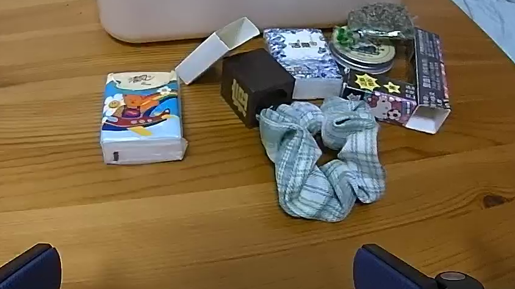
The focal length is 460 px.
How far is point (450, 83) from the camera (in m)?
0.345
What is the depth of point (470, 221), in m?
0.247
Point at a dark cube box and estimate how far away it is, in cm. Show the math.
Pixel: (255, 82)
Endpoints: (229, 103), (279, 63)
Size in the image = √((279 - 229)² + (103 - 63)²) = 64 px
Actual size ≈ 4.2 cm
Distance from the camera = focal length · actual size / size in the image = 460 · 4.2 / 64 = 30.2 cm
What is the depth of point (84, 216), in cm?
24.3
